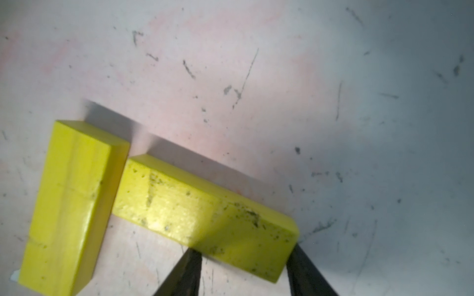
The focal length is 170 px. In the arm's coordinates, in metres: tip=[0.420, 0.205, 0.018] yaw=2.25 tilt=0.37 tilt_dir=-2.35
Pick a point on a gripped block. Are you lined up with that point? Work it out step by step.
Gripped block: at (205, 214)
Where the gripper would land: (240, 248)
Error right in the image ~ -0.015 m
Error up in the image ~ 0.024 m
Image right, in the arm's axes = (cos(yaw), sin(yaw)) = (cos(2.25), sin(2.25)) = (-0.628, 0.778)
Image up, in the arm's axes = (-sin(yaw), cos(yaw)) = (-0.778, -0.628)
Move = error right * image right + error up * image up = -0.015 * (-0.628, 0.778) + 0.024 * (-0.778, -0.628) = (-0.009, -0.027) m
New position = tip + move = (0.420, 0.205) + (-0.009, -0.027) = (0.411, 0.178) m
Distance to move = sqrt((-0.009)**2 + (-0.027)**2) = 0.028 m
Lined up (within 0.02 m)? 0.028 >= 0.02, so no
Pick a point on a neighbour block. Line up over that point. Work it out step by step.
Neighbour block: at (69, 205)
Where the gripper would land: (240, 248)
Error right in the image ~ -0.087 m
Error up in the image ~ 0.025 m
Image right, in the arm's axes = (cos(yaw), sin(yaw)) = (cos(2.25), sin(2.25)) = (-0.628, 0.778)
Image up, in the arm's axes = (-sin(yaw), cos(yaw)) = (-0.778, -0.628)
Move = error right * image right + error up * image up = -0.087 * (-0.628, 0.778) + 0.025 * (-0.778, -0.628) = (0.035, -0.083) m
New position = tip + move = (0.420, 0.205) + (0.035, -0.083) = (0.455, 0.122) m
Distance to move = sqrt(0.035**2 + (-0.083)**2) = 0.090 m
Lined up before moving (within 0.02 m)? 0.090 >= 0.02, so no
